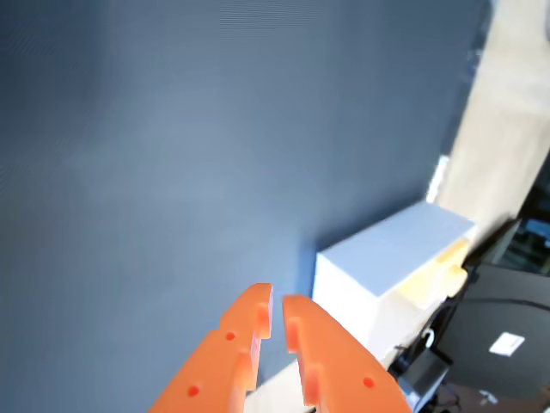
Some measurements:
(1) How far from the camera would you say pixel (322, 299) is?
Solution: around 30.1 centimetres
